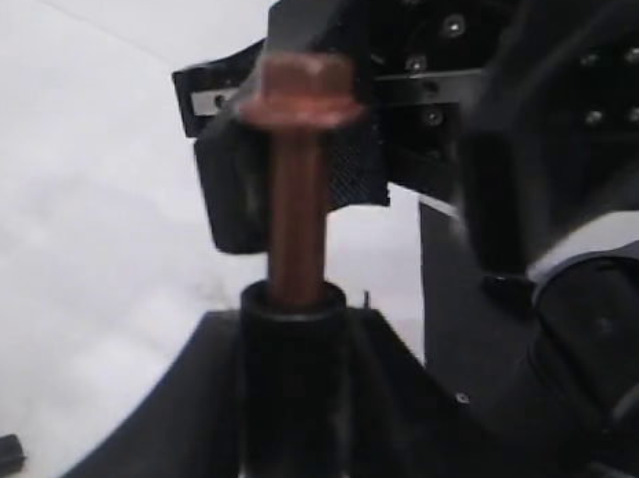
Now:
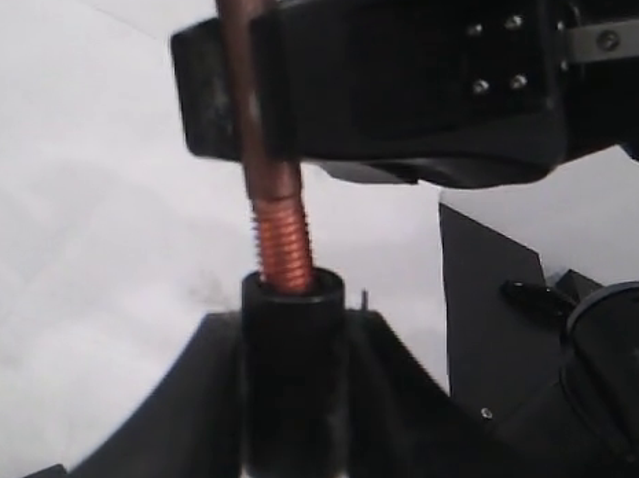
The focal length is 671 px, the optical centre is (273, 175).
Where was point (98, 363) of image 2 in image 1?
[59, 343]
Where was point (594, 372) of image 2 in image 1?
[562, 344]
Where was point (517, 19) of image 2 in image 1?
moved
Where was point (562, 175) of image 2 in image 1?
hidden
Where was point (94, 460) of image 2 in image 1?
on the gripper
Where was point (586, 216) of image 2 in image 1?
hidden
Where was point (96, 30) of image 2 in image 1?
[74, 37]
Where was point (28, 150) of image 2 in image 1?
out of view
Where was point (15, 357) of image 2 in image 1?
out of view
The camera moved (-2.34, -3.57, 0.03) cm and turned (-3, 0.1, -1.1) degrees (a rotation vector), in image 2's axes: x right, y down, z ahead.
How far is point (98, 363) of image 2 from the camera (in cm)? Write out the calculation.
Same point in image 1: (59, 343)
Lens distortion: small
With the camera's turn undone = (59, 343) rotated by (3, -0.1, 1.1) degrees = (57, 302)
Shift in y = 302 − 363 = -61 px
Pixels from centre = 302 − 175 = 127 px
Depth = (focal length × move down − pixels from centre × move ahead) ÷ shift = (671 × (-3.57) − 127 × 0.03) ÷ (-61) = (-2395.47 − 3.81) ÷ (-61) = -2399.28 ÷ (-61) = 39.3 cm
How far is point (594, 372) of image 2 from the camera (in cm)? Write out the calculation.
Same point in image 1: (562, 344)
Lens distortion: small
With the camera's turn undone = (562, 344) rotated by (3, -0.1, 1.1) degrees = (554, 312)
Shift in y = 312 − 372 = -60 px
Pixels from centre = 312 − 175 = 137 px
Depth = (focal length × move down − pixels from centre × move ahead) ÷ shift = (671 × (-3.57) − 137 × 0.03) ÷ (-60) = (-2395.47 − 4.11) ÷ (-60) = -2399.58 ÷ (-60) = 40.0 cm
